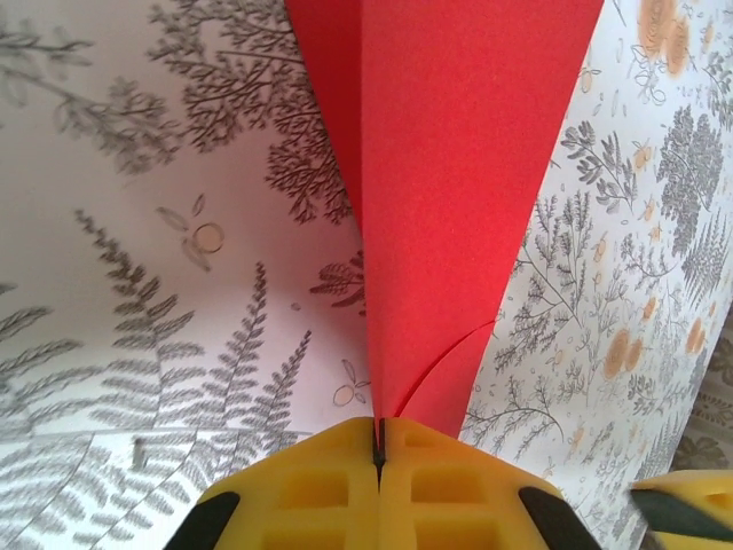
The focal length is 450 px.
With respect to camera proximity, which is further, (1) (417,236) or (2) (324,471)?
(1) (417,236)

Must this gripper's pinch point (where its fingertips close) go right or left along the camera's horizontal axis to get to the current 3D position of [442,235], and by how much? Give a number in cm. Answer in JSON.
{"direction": "right", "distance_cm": 2.1}

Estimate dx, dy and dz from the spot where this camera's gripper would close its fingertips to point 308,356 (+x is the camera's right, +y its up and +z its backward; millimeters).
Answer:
(-21, 9, -46)

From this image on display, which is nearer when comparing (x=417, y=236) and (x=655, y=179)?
(x=417, y=236)

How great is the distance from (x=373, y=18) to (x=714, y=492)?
15.2 centimetres

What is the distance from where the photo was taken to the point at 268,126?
11.3cm

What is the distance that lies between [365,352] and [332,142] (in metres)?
0.072

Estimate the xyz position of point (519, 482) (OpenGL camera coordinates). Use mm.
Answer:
(21, -30, -64)

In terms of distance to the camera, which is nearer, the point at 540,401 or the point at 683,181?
the point at 540,401

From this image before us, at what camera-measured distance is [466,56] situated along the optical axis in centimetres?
12.8

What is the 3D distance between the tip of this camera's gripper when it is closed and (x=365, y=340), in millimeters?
62

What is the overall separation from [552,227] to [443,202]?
0.104m

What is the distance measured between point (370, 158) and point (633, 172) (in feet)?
0.713

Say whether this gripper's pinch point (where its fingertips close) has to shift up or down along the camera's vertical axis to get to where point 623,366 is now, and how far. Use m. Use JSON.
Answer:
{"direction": "down", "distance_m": 0.036}

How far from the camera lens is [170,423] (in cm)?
11.5

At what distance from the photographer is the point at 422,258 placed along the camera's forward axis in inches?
5.50

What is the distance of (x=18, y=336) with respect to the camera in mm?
90

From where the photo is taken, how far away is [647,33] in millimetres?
234

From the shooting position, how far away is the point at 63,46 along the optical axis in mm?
83

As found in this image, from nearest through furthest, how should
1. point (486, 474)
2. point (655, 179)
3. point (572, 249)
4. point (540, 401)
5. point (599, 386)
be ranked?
1. point (486, 474)
2. point (572, 249)
3. point (540, 401)
4. point (655, 179)
5. point (599, 386)

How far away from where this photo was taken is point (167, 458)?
0.117 m

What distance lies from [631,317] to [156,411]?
33.0cm

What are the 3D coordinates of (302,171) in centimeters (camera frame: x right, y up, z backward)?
(-1.9, 2.9, -12.2)

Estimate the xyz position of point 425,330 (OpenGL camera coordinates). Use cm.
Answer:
(1.9, -1.8, -15.1)

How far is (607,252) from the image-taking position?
0.270 meters

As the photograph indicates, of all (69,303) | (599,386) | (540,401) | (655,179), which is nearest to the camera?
(69,303)

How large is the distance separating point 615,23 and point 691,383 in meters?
0.481
